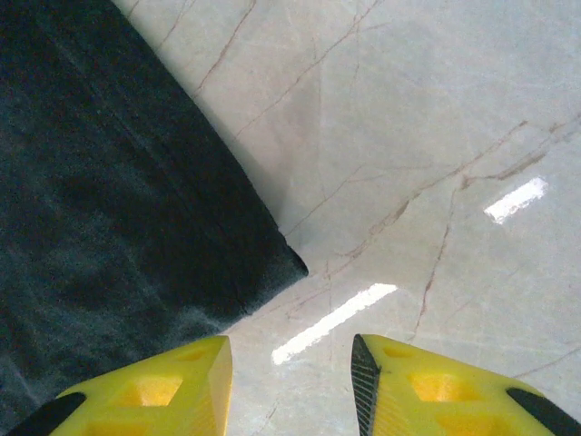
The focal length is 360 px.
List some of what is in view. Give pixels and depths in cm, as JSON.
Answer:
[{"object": "counter", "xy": [408, 136], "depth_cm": 9.4}]

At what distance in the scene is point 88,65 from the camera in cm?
10.2

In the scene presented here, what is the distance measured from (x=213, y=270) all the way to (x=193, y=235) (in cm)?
1.3

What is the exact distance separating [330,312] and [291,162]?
0.168ft

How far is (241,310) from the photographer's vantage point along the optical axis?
0.382 feet

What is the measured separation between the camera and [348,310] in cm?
11.6

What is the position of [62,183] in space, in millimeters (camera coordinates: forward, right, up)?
(115, -73, 11)

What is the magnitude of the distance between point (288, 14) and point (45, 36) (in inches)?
2.80

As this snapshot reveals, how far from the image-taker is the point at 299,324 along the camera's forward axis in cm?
12.2

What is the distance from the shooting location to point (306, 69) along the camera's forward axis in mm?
93

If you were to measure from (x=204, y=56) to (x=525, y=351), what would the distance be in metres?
0.13

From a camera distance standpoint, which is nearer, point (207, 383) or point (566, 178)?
point (207, 383)

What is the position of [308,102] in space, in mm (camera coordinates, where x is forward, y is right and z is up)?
(95, 6, 31)

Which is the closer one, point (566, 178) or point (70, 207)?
point (566, 178)

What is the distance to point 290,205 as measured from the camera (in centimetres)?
10.7

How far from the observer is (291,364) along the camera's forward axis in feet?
0.42

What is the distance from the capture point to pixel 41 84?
107 mm

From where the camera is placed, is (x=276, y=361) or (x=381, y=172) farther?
(x=276, y=361)
